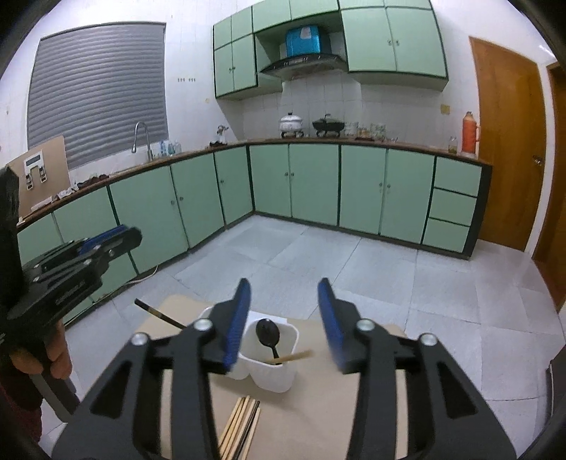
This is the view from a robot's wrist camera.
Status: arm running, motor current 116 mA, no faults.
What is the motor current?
116 mA
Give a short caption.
A robot gripper reaches toward a white utensil holder in a kitchen with green cabinets.
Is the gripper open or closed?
The gripper is open.
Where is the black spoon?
In the white holder
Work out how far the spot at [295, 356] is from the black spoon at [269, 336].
0.10 m
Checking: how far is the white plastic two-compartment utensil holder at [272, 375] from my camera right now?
0.24 m
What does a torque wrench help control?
How tightly a bolt is turned
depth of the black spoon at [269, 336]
0.28 m
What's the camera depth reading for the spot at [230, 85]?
1.88 m
